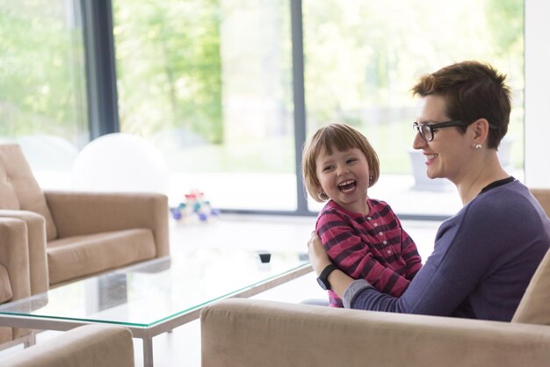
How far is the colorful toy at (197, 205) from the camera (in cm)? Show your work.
Opposite edges: (170, 212), (219, 212)
Real size ≈ 36.9 cm
Size in pixels = 219 - 170 = 49 px
Focal length ≈ 930 px
Distance = focal length × real size / size in pixels = 930 × 36.9 / 49 = 700.3 cm
